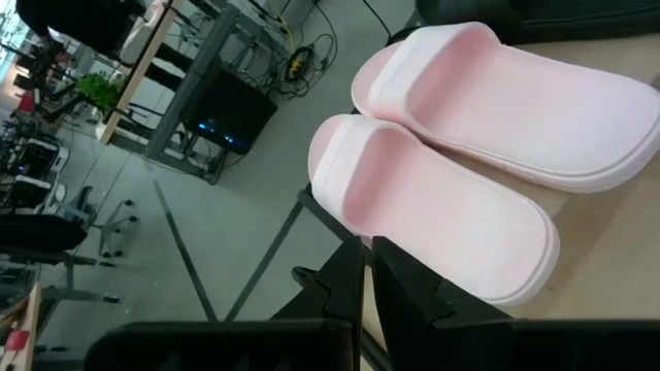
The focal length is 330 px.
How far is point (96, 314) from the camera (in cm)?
331.9
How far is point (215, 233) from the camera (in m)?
2.424
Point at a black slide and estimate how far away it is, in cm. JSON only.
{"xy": [526, 21], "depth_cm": 25.4}
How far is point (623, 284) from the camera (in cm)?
29.6
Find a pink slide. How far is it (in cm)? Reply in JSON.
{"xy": [551, 119], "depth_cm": 21.6}
